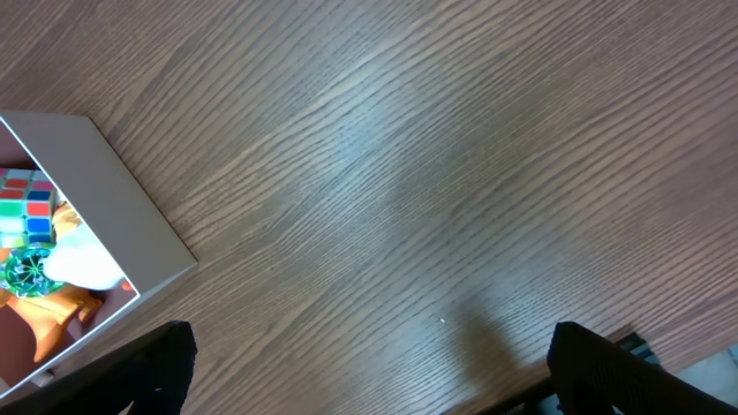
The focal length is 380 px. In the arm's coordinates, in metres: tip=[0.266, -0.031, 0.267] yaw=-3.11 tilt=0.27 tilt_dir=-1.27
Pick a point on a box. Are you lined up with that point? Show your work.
Box: pixel (62, 142)
Spot straight below the gripper: (388, 194)
Gap right in the picture ≈ -0.296 m
Gap up in the picture ≈ 0.050 m
Picture right, in the arm's axes = (cos(yaw), sin(yaw)) = (cos(-3.11), sin(-3.11)) = (-1.000, -0.032)
Picture up, in the arm's axes = (-sin(yaw), cos(yaw)) = (0.032, -1.000)
Move = gap right × picture right + gap up × picture up = -0.296 × (-1.000, -0.032) + 0.050 × (0.032, -1.000) = (0.298, -0.041) m
Target = tip + move = (0.266, -0.031) + (0.298, -0.041) = (0.564, -0.072) m
Distance to move = √(0.298² + (-0.041)²) = 0.301 m
Lined up (within 0.02 m)? 0.301 ≥ 0.02, so no
